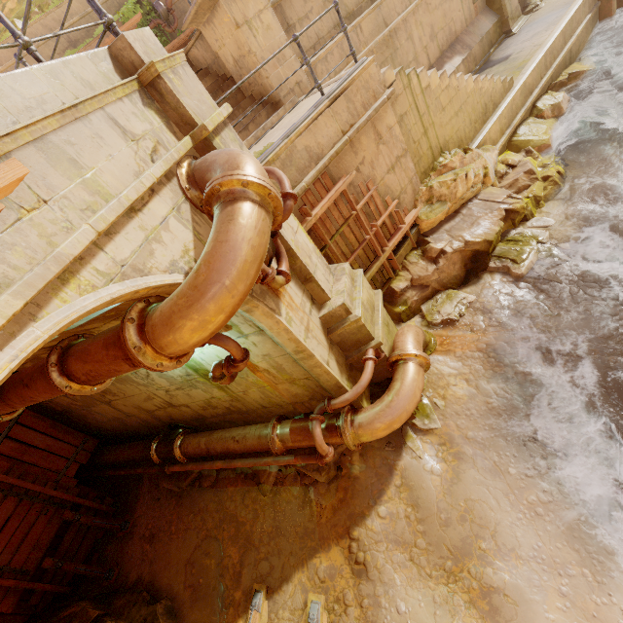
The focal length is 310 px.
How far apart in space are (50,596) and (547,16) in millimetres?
23496

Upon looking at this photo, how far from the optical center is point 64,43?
39.9 ft

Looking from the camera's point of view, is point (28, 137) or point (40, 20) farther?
point (40, 20)

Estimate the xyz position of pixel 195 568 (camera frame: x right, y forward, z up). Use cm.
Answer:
(-233, 623, -513)

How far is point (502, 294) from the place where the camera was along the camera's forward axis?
21.9 feet

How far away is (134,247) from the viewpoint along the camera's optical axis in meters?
2.62

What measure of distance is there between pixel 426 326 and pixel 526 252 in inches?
108

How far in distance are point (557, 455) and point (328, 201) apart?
544cm

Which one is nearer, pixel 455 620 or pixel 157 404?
pixel 455 620

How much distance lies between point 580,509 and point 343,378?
357cm

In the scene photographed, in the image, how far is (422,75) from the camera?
22.7 ft

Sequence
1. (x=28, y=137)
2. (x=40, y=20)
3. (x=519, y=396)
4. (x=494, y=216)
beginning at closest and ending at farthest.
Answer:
(x=28, y=137) → (x=519, y=396) → (x=494, y=216) → (x=40, y=20)

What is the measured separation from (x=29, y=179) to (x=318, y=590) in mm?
6307

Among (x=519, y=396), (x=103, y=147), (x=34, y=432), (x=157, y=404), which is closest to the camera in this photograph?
(x=103, y=147)

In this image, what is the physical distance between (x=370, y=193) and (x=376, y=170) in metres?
0.58

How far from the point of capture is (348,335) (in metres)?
5.29

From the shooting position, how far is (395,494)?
16.7 ft

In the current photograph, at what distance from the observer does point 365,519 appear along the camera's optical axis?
5055 mm

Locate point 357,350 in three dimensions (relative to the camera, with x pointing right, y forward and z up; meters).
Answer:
(0.81, 5.48, -0.69)

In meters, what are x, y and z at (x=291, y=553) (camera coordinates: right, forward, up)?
(-0.35, 5.48, -4.26)

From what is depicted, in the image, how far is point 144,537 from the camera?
24.0 feet

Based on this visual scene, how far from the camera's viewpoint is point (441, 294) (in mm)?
7113

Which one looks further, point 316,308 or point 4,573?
point 4,573
